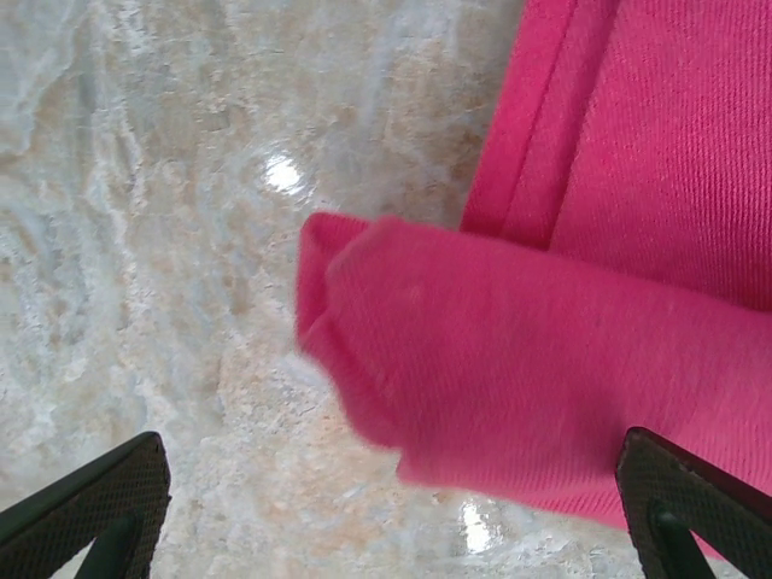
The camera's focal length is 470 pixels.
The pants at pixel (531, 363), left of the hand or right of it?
Right
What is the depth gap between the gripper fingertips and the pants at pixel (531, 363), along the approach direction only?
16 millimeters
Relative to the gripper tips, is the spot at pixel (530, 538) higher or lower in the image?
Lower
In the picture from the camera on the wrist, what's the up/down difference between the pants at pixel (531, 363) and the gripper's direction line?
Up by 12 millimeters
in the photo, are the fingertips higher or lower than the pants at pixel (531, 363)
Lower
